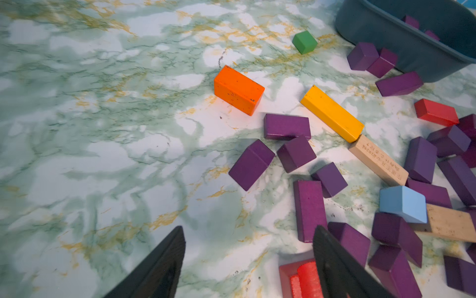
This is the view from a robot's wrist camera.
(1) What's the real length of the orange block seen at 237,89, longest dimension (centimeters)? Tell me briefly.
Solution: It measures roughly 6.1 centimeters.
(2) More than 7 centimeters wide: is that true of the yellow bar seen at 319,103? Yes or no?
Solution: No
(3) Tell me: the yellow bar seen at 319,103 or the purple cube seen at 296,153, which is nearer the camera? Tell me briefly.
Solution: The closer one is the purple cube.
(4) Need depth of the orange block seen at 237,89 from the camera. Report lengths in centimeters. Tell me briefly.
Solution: It's 20.5 centimeters away.
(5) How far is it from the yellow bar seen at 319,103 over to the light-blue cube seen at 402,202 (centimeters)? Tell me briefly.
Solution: Around 14.4 centimeters, point to point.
